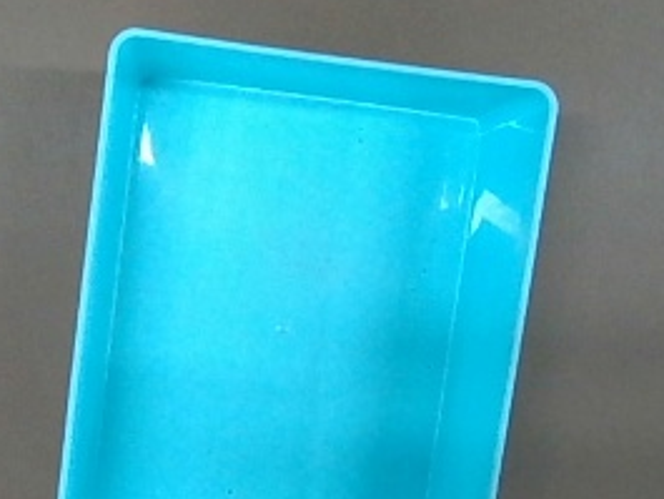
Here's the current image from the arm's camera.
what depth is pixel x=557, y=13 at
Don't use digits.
Sixty-five centimetres.
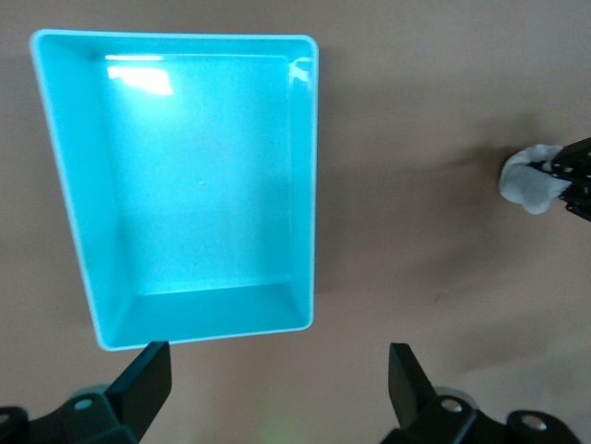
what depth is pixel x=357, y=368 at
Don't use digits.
Sixty-two centimetres.
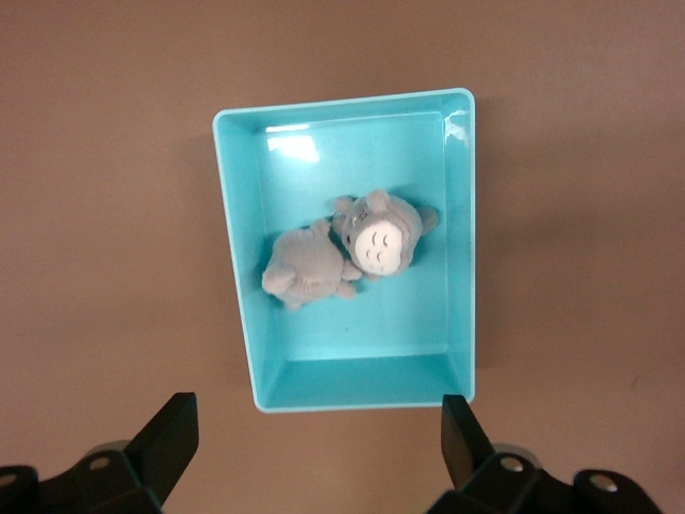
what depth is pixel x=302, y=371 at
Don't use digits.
Fifty-three centimetres.
